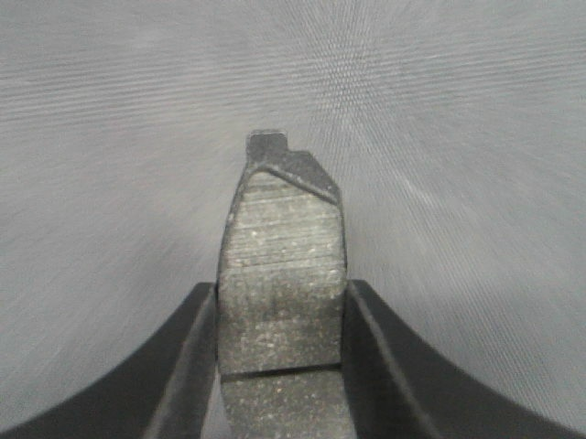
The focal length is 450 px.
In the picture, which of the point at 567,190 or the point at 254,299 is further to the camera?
the point at 567,190

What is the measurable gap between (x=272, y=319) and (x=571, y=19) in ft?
0.565

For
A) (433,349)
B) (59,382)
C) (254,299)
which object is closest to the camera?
(433,349)

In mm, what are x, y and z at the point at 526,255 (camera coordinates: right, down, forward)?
(95, 22, 176)

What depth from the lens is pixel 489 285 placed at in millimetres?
175

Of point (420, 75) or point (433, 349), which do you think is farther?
point (420, 75)

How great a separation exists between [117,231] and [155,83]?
0.060 metres

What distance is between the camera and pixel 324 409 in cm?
11.1

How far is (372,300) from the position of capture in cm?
10.4

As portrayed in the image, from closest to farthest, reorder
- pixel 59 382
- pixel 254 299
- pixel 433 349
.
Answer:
pixel 433 349
pixel 254 299
pixel 59 382

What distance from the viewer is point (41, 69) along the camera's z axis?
0.181m

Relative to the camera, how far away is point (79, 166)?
0.178 m

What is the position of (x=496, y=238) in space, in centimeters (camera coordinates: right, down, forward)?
(8.4, 1.5, 17.6)

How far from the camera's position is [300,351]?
0.362 ft

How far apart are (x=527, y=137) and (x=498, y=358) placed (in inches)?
3.40

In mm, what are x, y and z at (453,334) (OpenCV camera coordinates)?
(66, 52, 174)

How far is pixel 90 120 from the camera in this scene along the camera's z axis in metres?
0.179

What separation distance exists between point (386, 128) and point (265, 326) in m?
0.101

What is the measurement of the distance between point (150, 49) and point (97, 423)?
0.152 metres

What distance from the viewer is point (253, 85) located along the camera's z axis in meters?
0.180

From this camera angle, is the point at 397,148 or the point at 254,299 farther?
the point at 397,148

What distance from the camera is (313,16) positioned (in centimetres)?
18.2
